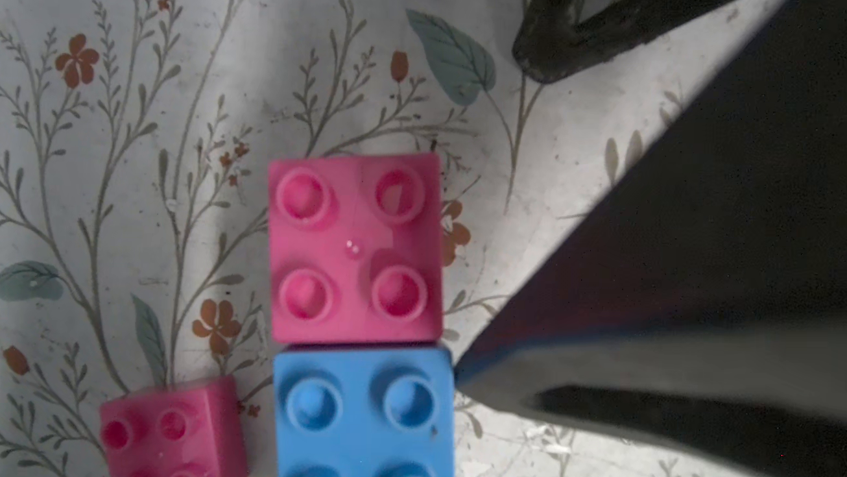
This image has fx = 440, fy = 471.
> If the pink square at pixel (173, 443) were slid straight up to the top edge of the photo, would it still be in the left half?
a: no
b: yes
b: yes
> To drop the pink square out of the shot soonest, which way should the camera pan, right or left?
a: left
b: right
b: right
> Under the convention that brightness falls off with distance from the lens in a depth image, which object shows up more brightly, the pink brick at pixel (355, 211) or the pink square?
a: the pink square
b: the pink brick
b: the pink brick
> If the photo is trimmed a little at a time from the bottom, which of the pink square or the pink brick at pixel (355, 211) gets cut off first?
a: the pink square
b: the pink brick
a: the pink square
